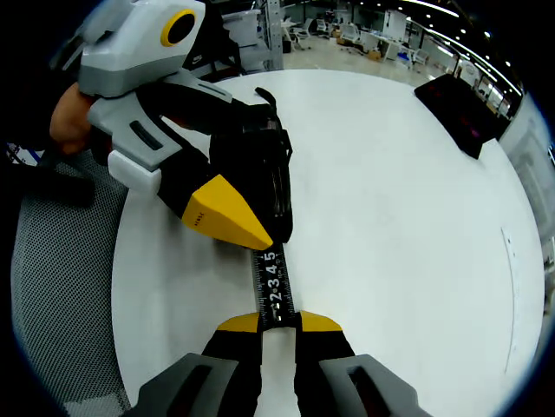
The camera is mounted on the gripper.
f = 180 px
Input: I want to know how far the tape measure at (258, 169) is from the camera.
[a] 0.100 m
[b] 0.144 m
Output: a
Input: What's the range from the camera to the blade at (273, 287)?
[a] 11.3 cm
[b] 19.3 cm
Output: a
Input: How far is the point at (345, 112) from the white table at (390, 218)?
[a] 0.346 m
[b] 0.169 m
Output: b
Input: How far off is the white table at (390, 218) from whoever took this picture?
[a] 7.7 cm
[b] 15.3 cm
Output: b
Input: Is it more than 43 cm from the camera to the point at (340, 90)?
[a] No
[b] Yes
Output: a
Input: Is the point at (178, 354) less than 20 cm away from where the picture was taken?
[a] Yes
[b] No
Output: a
